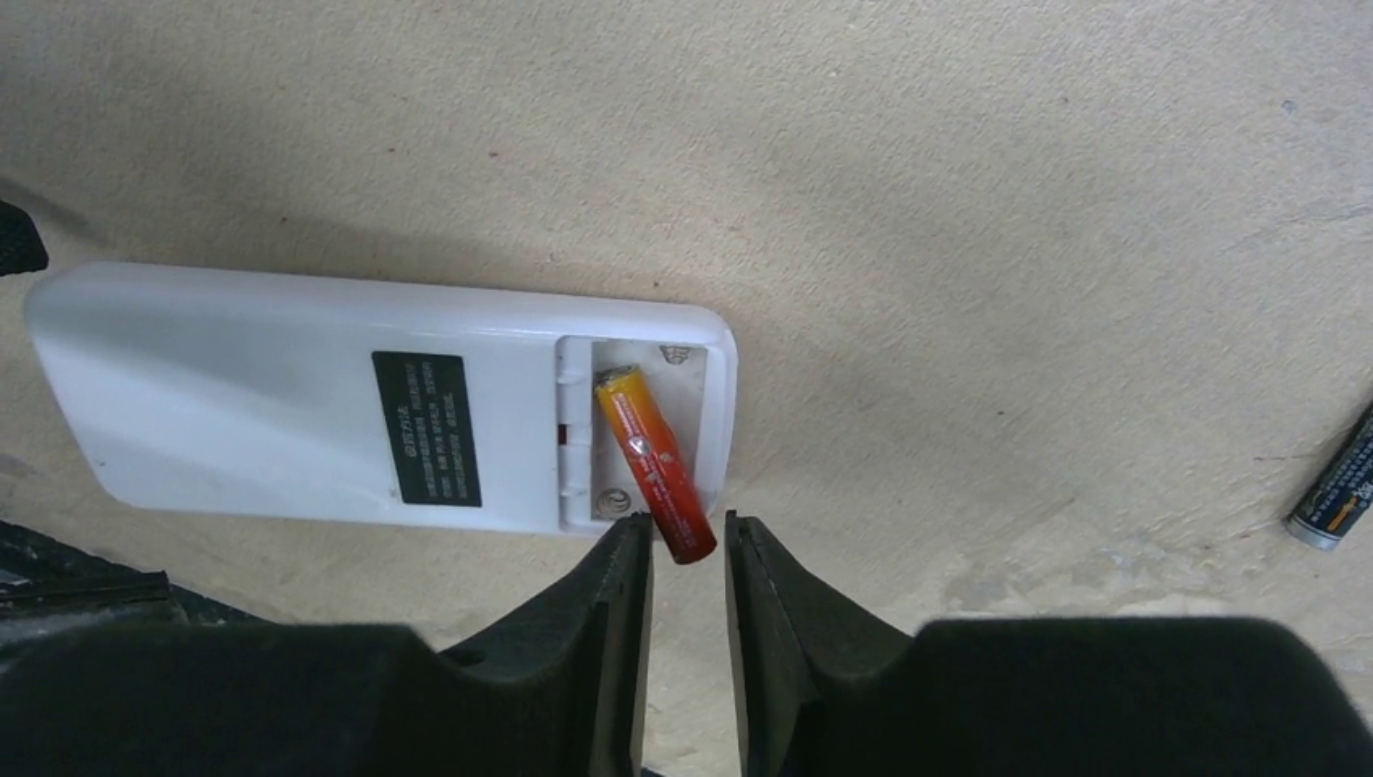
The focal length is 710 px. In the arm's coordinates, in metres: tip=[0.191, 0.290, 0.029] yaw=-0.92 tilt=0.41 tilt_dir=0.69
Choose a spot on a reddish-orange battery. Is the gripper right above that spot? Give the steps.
Reddish-orange battery: at (645, 436)
Going straight down, the gripper lands at: (690, 522)
Offset right in the image ≈ -0.009 m
Offset up in the image ≈ 0.022 m
Image right, in the arm's axes = (cos(yaw), sin(yaw)) = (cos(-0.92), sin(-0.92)) = (0.606, -0.796)
Image up, in the arm's axes = (-sin(yaw), cos(yaw)) = (0.796, 0.606)
Move = offset right × image right + offset up × image up = -0.009 × (0.606, -0.796) + 0.022 × (0.796, 0.606) = (0.012, 0.020) m
New position = tip + move = (0.191, 0.290) + (0.012, 0.020) = (0.203, 0.310) m
Length of the move = √(0.012² + 0.020²) = 0.023 m
Lined up (within 0.02 m)? 0.023 ≥ 0.02, so no
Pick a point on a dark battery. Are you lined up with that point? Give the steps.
Dark battery: at (1331, 505)
Going straight down, the gripper lands at: (690, 522)
Offset right in the image ≈ 0.148 m
Offset up in the image ≈ -0.004 m
Image right, in the arm's axes = (cos(yaw), sin(yaw)) = (cos(-0.92), sin(-0.92)) = (0.606, -0.796)
Image up, in the arm's axes = (-sin(yaw), cos(yaw)) = (0.796, 0.606)
Move = offset right × image right + offset up × image up = 0.148 × (0.606, -0.796) + (-0.004) × (0.796, 0.606) = (0.087, -0.120) m
New position = tip + move = (0.191, 0.290) + (0.087, -0.120) = (0.278, 0.170) m
Length of the move = √(0.087² + (-0.120)²) = 0.148 m
Lined up (within 0.02 m)? 0.148 ≥ 0.02, so no
